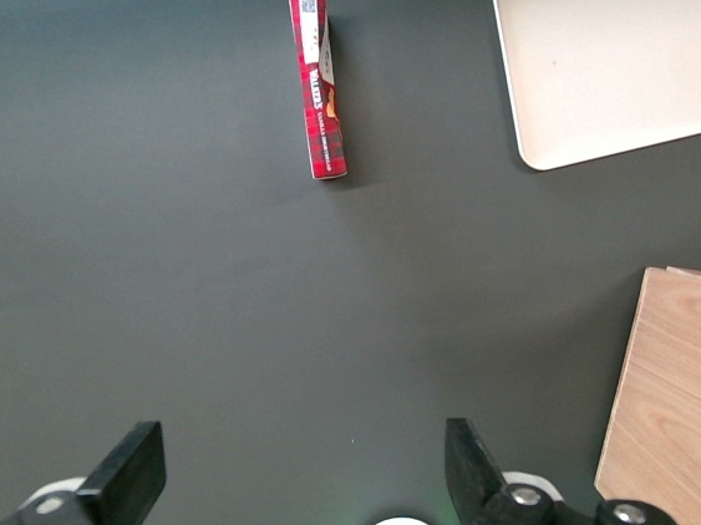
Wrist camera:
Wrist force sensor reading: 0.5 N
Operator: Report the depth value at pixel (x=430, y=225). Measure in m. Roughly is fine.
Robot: Around 0.69 m.
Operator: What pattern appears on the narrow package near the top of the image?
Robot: Red tartan plaid
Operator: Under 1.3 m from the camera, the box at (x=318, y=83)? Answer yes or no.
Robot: Yes.
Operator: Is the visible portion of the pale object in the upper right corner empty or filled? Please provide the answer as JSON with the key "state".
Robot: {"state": "empty"}
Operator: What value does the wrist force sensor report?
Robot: The wrist force sensor reports 0.5 N.
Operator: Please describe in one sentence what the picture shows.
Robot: The picture shows a dark grey surface with a narrow red package, part of a pale tray and part of a light wooden object, with two black gripper fingers visible at the bottom edge.
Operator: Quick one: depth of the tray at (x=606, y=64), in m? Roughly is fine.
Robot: Around 0.65 m.
